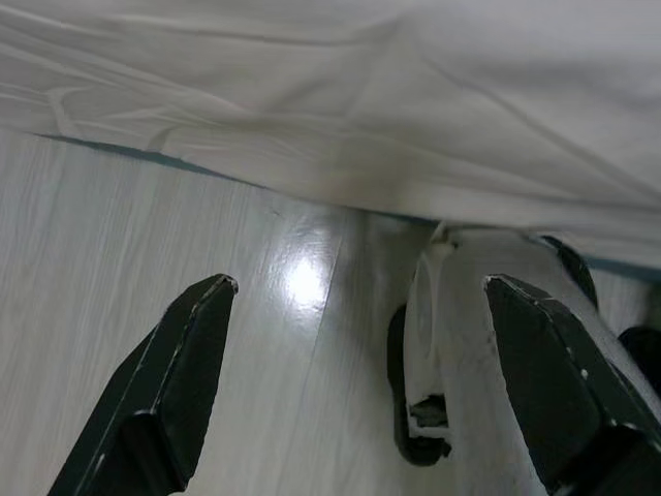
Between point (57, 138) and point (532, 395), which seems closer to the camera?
point (532, 395)

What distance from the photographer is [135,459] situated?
0.224 feet

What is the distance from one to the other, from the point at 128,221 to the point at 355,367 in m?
0.355

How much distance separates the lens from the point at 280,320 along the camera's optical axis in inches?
21.53

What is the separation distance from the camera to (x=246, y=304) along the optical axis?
546 millimetres

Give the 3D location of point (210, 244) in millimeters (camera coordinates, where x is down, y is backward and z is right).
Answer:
(-3, -547, -160)

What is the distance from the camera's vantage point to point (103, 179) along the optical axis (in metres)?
0.550

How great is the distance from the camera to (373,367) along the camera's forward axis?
0.545 m

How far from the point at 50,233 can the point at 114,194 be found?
0.100 metres

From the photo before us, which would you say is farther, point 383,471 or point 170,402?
point 383,471

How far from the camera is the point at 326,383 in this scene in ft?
1.796

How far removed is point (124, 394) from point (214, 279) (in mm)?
38

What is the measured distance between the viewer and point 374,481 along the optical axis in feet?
1.793

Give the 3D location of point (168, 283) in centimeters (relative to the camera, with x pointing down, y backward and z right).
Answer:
(4.9, -54.8, -21.5)

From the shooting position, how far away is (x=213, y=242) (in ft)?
1.795

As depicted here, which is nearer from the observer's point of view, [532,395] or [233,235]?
[532,395]

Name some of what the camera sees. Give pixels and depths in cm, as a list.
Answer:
- floor (304,282): 54.5 cm

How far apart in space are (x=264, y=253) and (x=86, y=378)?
290 mm
